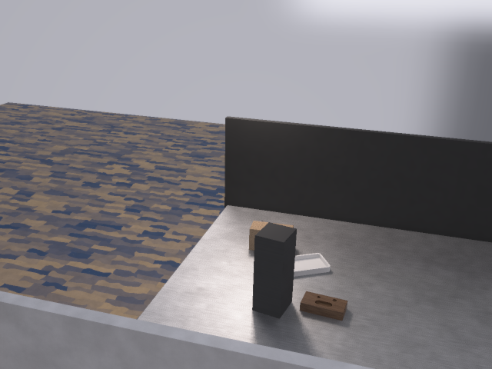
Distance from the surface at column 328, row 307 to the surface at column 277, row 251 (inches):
7.5 in
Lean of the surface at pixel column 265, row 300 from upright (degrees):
0°
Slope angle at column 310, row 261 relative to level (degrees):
2°
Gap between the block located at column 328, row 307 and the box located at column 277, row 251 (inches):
1.0 in
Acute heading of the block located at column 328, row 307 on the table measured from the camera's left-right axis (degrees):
21°
